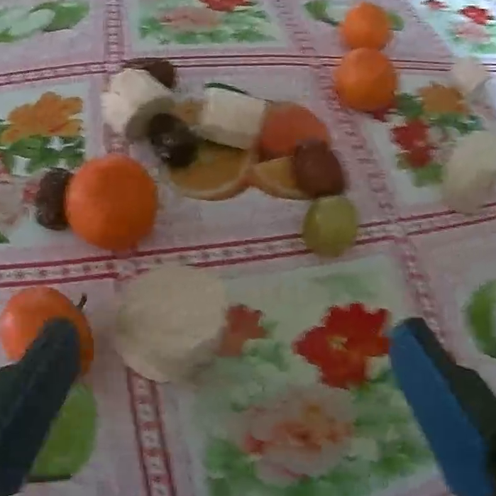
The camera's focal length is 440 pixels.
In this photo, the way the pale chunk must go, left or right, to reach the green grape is right.
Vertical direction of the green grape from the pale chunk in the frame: up
